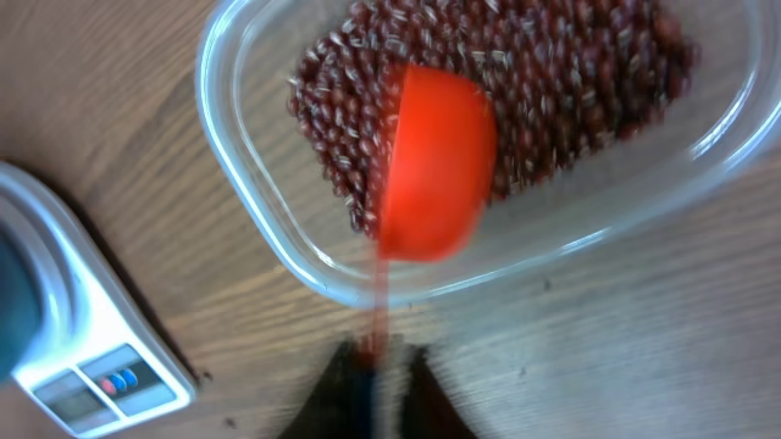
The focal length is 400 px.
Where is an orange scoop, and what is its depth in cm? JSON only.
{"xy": [443, 156], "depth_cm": 10.2}
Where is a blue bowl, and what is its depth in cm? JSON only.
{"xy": [20, 305], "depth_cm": 22.9}
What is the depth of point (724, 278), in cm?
17.2
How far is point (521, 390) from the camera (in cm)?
21.7
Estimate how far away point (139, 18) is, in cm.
21.4
